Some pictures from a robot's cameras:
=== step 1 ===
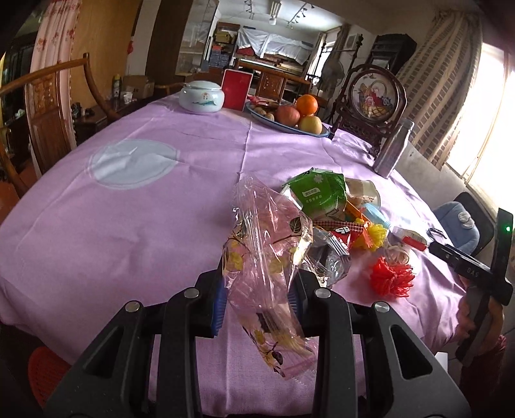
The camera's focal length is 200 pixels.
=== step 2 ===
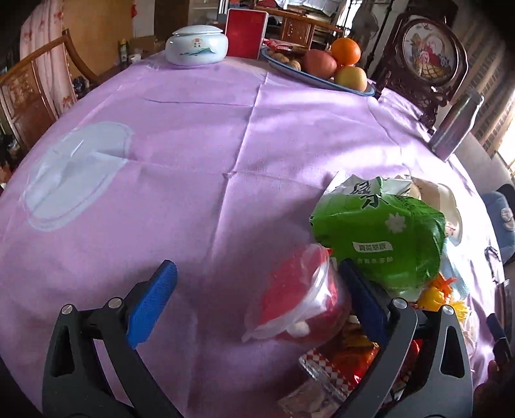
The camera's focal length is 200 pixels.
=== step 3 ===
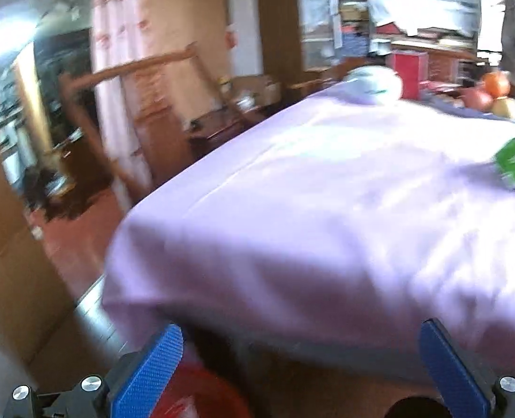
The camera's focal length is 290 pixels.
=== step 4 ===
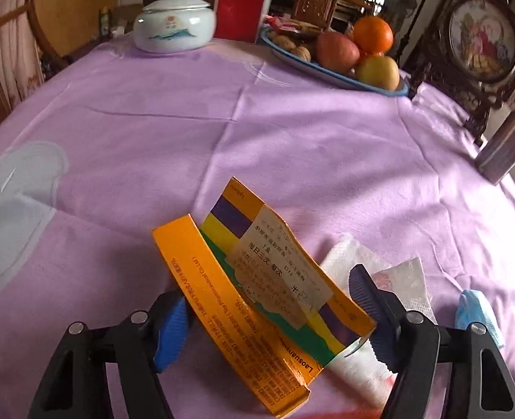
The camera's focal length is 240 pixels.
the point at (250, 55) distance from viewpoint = 31.3 centimetres
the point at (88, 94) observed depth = 20.8 centimetres
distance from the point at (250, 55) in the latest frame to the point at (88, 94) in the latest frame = 24.1 centimetres
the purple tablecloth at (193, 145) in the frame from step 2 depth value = 17.1 centimetres
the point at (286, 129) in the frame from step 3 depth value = 47.2 centimetres
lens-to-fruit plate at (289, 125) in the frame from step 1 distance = 57.2 centimetres
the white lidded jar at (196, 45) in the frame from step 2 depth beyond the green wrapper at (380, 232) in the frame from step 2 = 17.7 centimetres
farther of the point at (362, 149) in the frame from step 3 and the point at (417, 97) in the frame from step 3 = the point at (417, 97) in the frame from step 3
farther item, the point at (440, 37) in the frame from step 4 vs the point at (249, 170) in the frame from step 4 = the point at (440, 37) in the frame from step 4
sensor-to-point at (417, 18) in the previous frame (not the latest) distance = 352.0 centimetres
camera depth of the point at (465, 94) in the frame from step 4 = 31.7 centimetres
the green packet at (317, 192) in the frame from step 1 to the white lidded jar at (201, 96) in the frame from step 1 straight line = 41.9 centimetres
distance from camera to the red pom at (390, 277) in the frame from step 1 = 17.4 centimetres
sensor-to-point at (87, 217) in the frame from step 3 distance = 233.2 centimetres
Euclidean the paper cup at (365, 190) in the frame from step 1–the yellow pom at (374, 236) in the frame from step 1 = 10.8 centimetres
